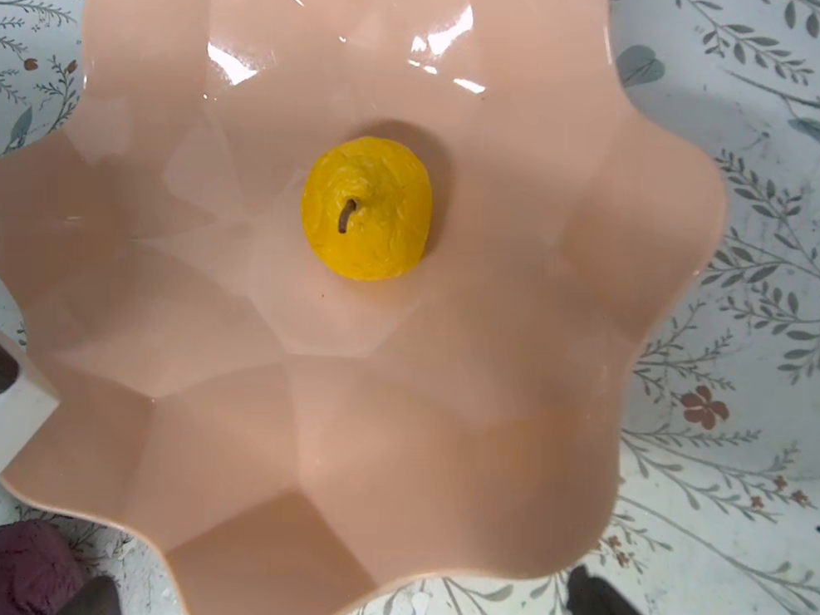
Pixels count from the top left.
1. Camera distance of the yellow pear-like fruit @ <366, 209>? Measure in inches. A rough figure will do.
The depth is 8in.
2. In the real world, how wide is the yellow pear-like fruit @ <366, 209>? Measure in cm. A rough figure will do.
It's about 5cm across.
